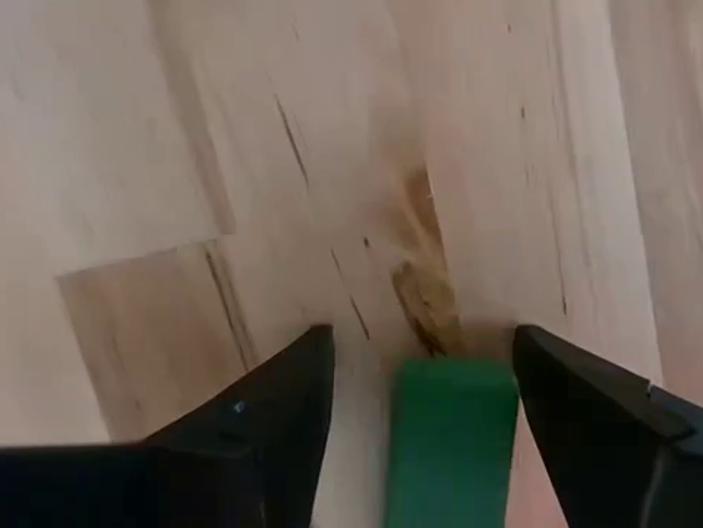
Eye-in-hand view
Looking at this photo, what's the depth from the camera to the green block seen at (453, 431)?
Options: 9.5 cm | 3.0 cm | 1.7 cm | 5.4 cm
9.5 cm
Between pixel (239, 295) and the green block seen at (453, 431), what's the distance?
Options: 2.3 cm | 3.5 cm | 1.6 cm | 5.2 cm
5.2 cm
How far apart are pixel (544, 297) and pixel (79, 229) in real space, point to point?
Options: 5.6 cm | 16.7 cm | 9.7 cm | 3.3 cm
9.7 cm
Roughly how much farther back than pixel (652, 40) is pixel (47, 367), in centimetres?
2.1 cm
